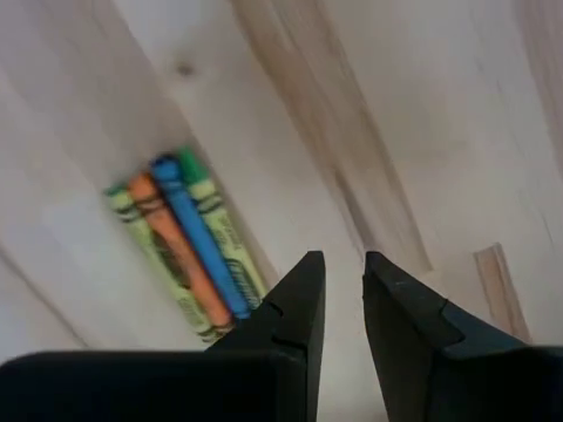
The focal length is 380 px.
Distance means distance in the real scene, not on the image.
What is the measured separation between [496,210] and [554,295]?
0.168 ft

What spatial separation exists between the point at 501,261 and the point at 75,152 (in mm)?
168

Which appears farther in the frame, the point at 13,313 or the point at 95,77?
the point at 13,313

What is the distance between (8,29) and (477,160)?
162 millimetres

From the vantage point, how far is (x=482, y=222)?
141 millimetres

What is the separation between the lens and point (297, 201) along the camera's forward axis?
144mm

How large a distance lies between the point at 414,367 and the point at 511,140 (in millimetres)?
99

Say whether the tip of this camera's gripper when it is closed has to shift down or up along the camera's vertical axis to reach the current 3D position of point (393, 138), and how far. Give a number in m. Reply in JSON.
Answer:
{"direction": "up", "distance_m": 0.044}

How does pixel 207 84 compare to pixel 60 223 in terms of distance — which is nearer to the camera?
pixel 207 84

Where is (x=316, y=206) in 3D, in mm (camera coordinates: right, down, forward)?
(13, -2, 144)

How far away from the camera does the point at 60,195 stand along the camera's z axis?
150 millimetres

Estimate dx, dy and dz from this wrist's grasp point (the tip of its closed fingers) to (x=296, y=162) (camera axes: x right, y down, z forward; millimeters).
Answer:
(-14, -36, 30)

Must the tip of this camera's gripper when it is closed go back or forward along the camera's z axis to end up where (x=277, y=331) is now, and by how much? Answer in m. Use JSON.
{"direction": "back", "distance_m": 0.044}

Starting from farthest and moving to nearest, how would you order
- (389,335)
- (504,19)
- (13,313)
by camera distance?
(13,313)
(504,19)
(389,335)

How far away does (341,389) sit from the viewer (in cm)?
18.1

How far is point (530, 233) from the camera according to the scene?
0.142 metres

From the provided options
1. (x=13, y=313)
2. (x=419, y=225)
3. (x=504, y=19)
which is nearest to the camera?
(x=504, y=19)

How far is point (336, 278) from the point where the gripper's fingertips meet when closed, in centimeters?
5.0

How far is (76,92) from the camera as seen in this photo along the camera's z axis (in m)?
0.134

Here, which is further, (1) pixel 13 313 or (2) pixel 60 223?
(1) pixel 13 313

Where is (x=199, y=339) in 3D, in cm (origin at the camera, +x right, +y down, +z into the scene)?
(-3.6, 5.7, 17.4)

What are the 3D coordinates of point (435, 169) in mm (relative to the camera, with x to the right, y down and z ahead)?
(56, -15, 135)

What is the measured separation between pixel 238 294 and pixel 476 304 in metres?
0.101

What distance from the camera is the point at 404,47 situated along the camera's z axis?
0.120 m

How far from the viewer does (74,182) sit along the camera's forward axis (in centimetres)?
14.8

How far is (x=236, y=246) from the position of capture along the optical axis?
14.9 centimetres
